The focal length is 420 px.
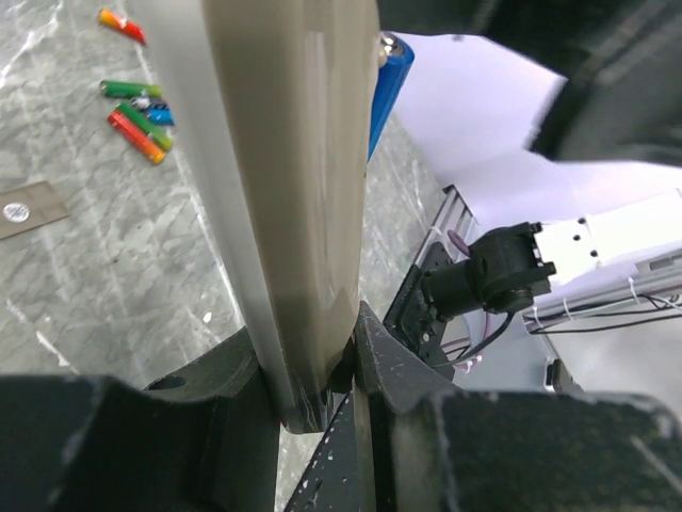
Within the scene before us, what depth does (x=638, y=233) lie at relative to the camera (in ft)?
1.293

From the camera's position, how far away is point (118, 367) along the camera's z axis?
239mm

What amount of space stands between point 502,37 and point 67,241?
246 millimetres

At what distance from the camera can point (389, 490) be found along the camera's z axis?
0.063 metres

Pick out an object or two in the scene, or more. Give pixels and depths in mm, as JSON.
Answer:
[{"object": "remote control", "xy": [288, 191], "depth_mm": 46}]

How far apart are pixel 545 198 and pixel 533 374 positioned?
0.307 m

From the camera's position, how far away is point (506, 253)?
0.443m

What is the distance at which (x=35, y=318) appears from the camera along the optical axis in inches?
8.58

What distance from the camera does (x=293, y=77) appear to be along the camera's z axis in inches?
1.46

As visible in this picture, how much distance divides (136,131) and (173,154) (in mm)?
33

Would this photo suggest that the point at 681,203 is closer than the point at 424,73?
Yes

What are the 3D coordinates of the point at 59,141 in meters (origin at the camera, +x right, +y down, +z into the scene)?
(-0.176, -0.074, 0.259)

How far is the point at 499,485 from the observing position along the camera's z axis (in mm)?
30

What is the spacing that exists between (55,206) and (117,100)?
0.101 meters

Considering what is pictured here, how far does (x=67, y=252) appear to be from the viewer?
9.47 inches

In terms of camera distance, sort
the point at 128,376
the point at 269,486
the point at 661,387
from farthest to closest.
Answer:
the point at 661,387 → the point at 128,376 → the point at 269,486

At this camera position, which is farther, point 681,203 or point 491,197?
point 491,197

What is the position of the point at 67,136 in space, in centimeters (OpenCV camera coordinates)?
(-17.4, -7.9, 26.5)
